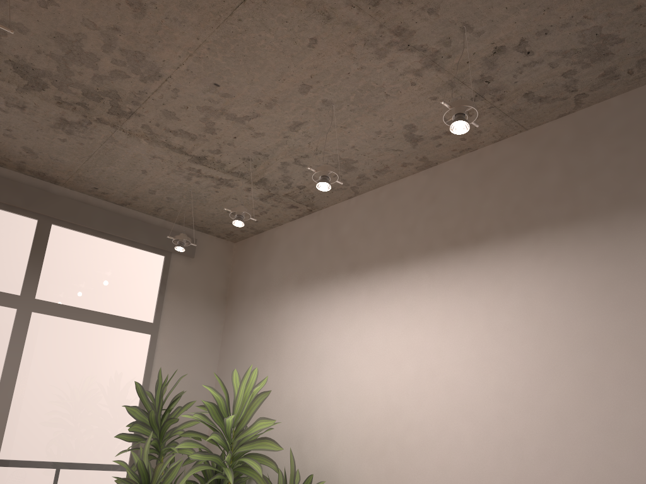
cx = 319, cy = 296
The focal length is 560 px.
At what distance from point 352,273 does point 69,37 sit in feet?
6.96

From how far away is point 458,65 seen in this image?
8.16 ft

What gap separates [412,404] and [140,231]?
109 inches

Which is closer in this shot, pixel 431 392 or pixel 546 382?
pixel 546 382

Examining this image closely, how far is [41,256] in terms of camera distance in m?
4.17

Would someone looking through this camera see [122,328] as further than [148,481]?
Yes

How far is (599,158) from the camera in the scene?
2.59 meters

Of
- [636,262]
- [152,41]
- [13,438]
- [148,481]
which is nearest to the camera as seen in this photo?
[636,262]

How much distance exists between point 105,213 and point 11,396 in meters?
1.54

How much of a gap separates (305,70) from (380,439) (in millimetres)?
2051

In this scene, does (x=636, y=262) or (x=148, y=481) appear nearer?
(x=636, y=262)

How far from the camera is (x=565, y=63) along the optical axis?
241 centimetres

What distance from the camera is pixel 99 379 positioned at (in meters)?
4.33

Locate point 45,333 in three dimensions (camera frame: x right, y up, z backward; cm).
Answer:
(-203, -27, -413)

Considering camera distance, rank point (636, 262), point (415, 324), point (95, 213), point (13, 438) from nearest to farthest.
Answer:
point (636, 262) → point (415, 324) → point (13, 438) → point (95, 213)

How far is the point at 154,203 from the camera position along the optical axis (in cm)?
449

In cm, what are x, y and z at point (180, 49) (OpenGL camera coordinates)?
(-64, 114, -258)

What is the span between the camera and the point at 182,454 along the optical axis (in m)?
4.32

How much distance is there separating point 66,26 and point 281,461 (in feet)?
9.57

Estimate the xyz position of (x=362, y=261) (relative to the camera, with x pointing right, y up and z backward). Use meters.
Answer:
(0.29, 0.23, -3.75)

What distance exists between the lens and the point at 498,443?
2.66 metres

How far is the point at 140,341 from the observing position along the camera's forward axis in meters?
4.57

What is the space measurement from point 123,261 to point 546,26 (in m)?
3.52
